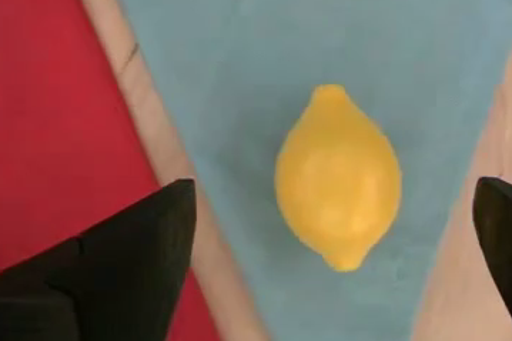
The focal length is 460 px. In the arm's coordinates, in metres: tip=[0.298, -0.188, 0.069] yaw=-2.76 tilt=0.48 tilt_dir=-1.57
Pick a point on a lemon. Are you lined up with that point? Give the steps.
Lemon: at (338, 177)
Spot straight below the gripper: (289, 188)
Gap right in the picture ≈ 0.015 m
Gap up in the picture ≈ 0.004 m
Picture right, in the arm's axes = (cos(yaw), sin(yaw)) = (cos(-2.76), sin(-2.76)) = (-0.928, -0.372)
Picture up, in the arm's axes = (-sin(yaw), cos(yaw)) = (0.372, -0.928)
Move = gap right × picture right + gap up × picture up = 0.015 × (-0.928, -0.372) + 0.004 × (0.372, -0.928) = (-0.012, -0.009) m
Goal = tip + move = (0.298, -0.188) + (-0.012, -0.009) = (0.286, -0.197) m
Distance to move = √((-0.012)² + (-0.009)²) = 0.015 m
Lined up (within 0.02 m)? 0.015 < 0.02, so yes
